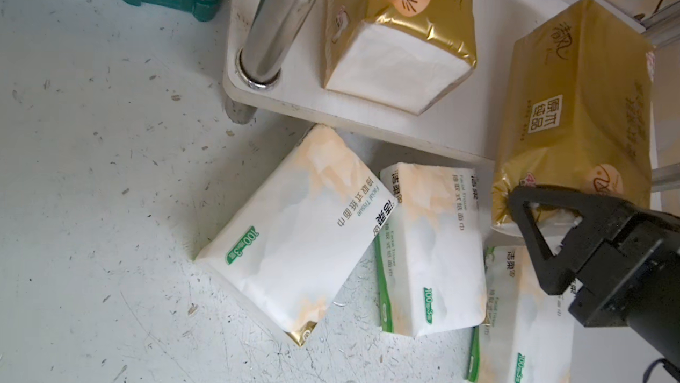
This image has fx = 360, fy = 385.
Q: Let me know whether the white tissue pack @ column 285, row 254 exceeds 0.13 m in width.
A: No.
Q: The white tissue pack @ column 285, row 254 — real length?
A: 13.1 cm end to end.
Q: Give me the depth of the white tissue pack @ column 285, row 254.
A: It's about 24.0 cm away.
